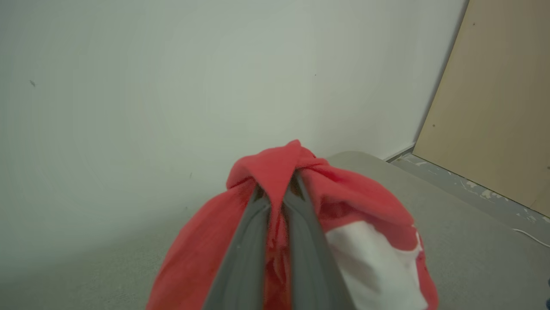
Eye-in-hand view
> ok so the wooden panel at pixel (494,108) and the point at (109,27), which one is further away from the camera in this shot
The wooden panel at pixel (494,108)
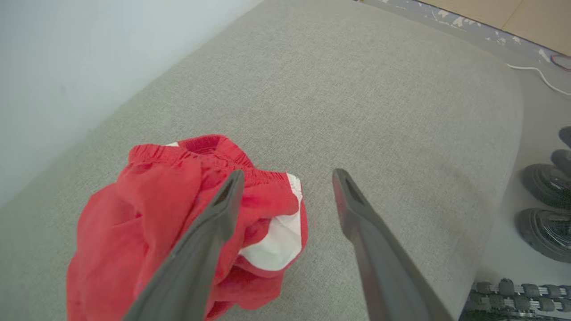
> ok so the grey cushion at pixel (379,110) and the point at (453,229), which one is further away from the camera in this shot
The grey cushion at pixel (379,110)
